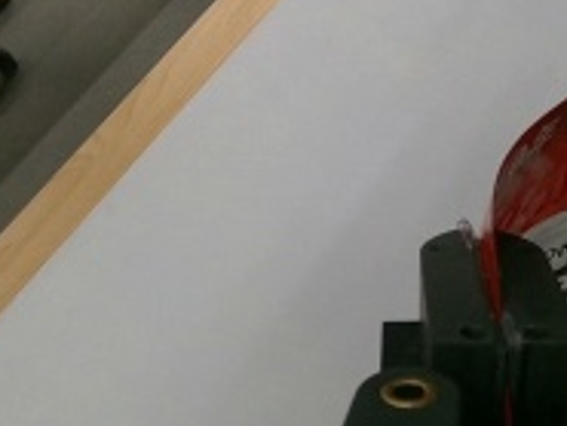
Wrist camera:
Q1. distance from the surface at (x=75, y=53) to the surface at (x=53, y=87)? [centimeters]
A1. 11.0 centimeters

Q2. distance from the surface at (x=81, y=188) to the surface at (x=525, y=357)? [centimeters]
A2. 45.8 centimeters

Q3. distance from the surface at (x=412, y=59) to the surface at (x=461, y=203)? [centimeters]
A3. 11.2 centimeters

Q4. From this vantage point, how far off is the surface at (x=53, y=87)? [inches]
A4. 69.8 inches

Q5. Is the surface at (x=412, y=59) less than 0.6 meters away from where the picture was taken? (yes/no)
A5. Yes

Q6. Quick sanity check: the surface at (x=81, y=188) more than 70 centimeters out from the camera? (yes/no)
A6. No

